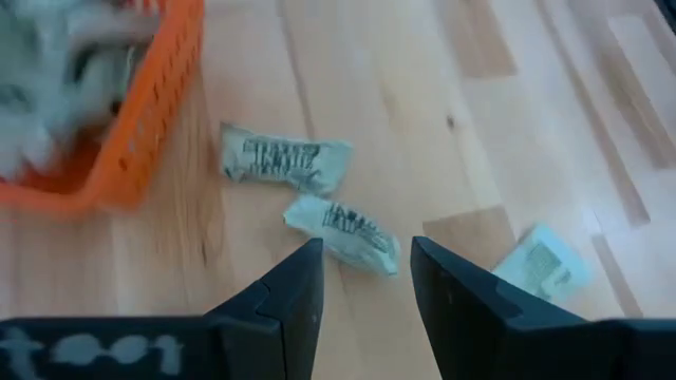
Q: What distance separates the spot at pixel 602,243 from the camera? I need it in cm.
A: 17.8 cm.
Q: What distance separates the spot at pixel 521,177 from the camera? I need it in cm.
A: 18.1 cm.
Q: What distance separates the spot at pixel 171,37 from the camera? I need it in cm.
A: 10.6 cm.
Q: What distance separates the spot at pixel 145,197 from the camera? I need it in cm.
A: 14.3 cm.
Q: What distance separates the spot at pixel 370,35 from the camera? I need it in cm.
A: 19.2 cm.
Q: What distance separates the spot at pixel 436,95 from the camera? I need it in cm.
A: 18.7 cm.
